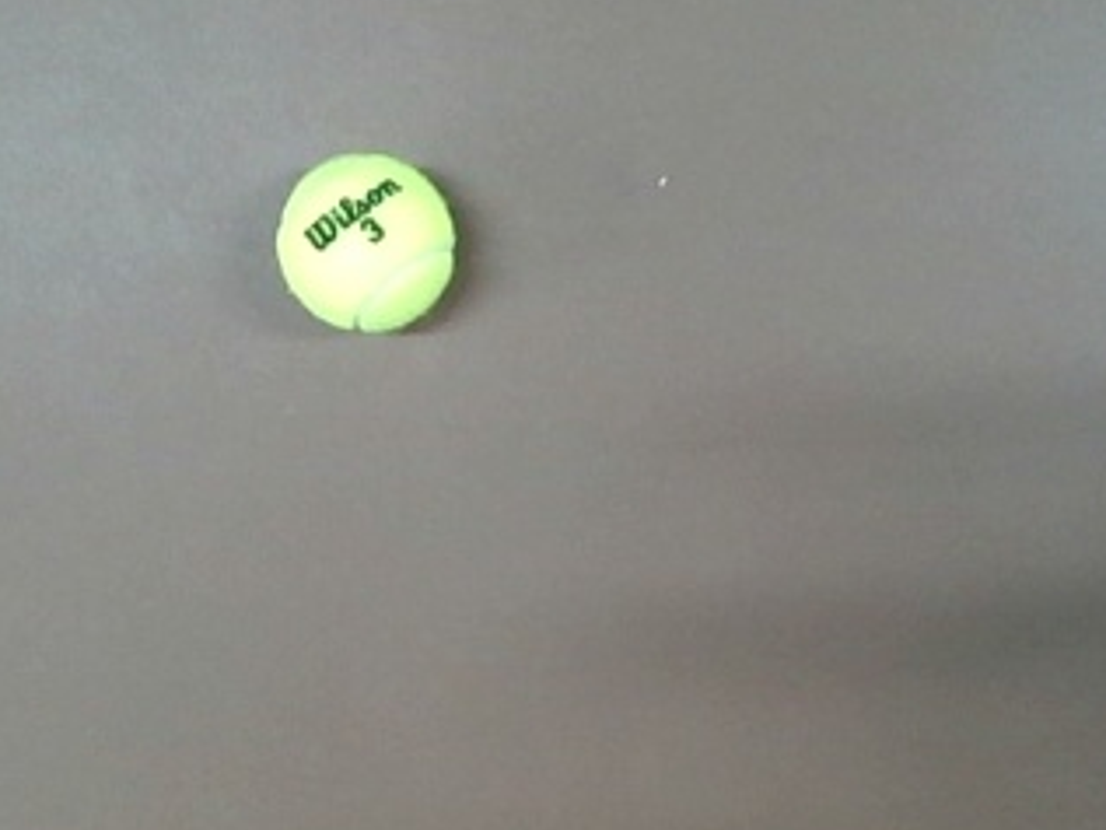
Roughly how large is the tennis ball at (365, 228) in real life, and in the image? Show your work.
Real size: about 6.6 cm
Opposite edges: (365, 155), (365, 330)
Apparent size = 330 - 155 = 175 px
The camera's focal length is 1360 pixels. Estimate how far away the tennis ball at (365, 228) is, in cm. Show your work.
Depth = focal length * real size / apparent size = 1360 * 6.6 / 175 = 51.3 cm
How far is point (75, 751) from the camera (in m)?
0.610
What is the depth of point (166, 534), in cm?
59.1
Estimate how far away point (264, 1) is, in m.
0.548
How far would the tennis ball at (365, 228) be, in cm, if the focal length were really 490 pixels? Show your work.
Depth = focal length * real size / apparent size = 490 * 6.6 / 175 = 18.5 cm
